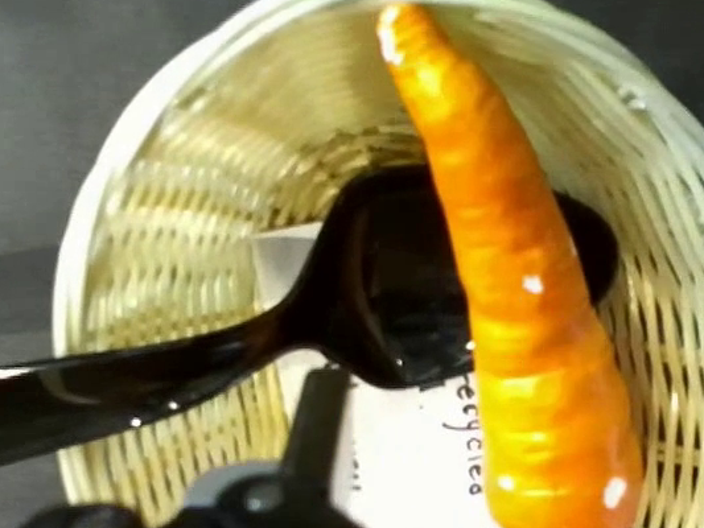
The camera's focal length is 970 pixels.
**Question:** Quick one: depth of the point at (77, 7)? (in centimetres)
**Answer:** ~23.2 centimetres.

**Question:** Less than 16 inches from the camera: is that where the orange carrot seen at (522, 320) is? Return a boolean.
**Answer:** True

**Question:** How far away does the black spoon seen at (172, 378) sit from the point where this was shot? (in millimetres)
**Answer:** ~208 millimetres.

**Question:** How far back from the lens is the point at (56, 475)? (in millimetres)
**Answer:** ~275 millimetres.

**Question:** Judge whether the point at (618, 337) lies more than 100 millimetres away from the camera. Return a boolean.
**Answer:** True

